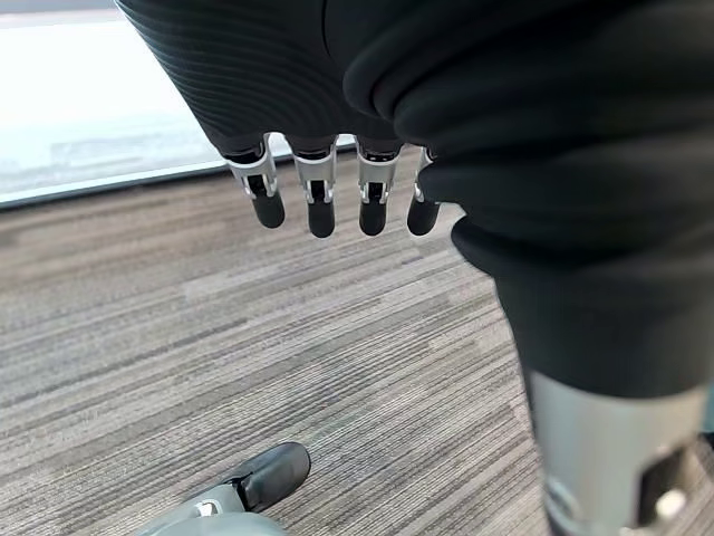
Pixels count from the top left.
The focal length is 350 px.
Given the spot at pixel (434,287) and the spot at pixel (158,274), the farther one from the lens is the spot at pixel (434,287).
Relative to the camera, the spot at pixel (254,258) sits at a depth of 26 inches.
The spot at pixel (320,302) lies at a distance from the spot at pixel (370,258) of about 6 inches.
